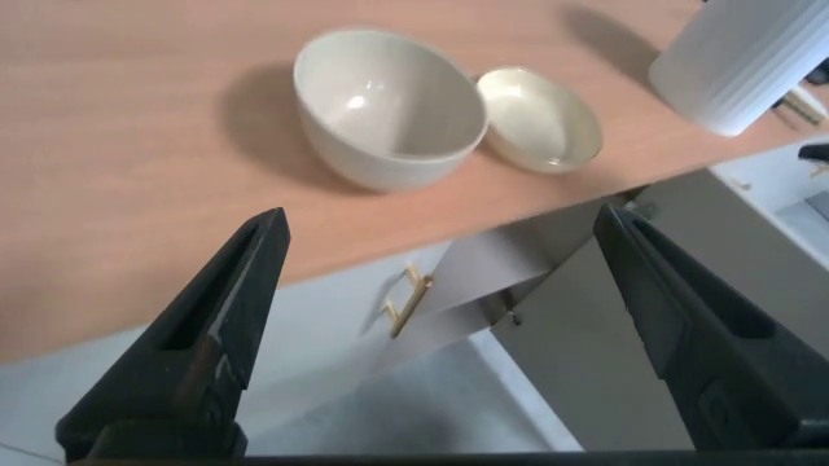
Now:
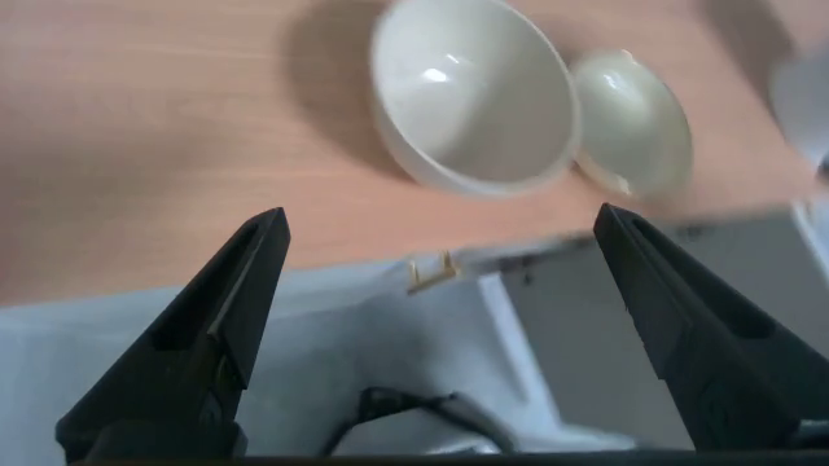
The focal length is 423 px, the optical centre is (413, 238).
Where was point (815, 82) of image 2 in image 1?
[679, 62]
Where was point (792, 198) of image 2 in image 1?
[706, 160]
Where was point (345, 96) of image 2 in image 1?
[283, 139]
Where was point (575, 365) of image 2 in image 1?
[590, 391]
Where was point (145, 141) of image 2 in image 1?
[102, 199]
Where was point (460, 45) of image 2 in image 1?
[372, 77]
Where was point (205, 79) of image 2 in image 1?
[152, 144]
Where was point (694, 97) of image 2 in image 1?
[592, 96]
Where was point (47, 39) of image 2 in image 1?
[1, 135]
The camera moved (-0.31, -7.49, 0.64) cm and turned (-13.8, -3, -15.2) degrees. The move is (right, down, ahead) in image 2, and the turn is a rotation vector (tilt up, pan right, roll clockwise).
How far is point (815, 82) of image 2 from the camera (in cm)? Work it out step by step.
Match in image 1: (679, 62)
Lens distortion: small
Corrected for the turn = (679, 62) rotated by (13.8, 3, 15.2) degrees = (805, 15)
Shift in y = 15 − 82 = -67 px
Pixels from centre = 15 − 238 = -223 px
Depth = (focal length × move down − pixels from centre × move ahead) ÷ shift = (423 × (-7.49) − (-223) × 0.64) ÷ (-67) = (-3168.27 − (-142.72)) ÷ (-67) = -3025.55 ÷ (-67) = 45.2 cm
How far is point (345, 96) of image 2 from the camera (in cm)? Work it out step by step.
Match in image 1: (283, 139)
Lens distortion: small
Corrected for the turn = (283, 139) rotated by (13.8, 3, 15.2) degrees = (342, -6)
Shift in y = -6 − 96 = -102 px
Pixels from centre = -6 − 238 = -244 px
Depth = (focal length × move down − pixels from centre × move ahead) ÷ shift = (423 × (-7.49) − (-244) × 0.64) ÷ (-102) = (-3168.27 − (-156.16)) ÷ (-102) = -3012.11 ÷ (-102) = 29.5 cm
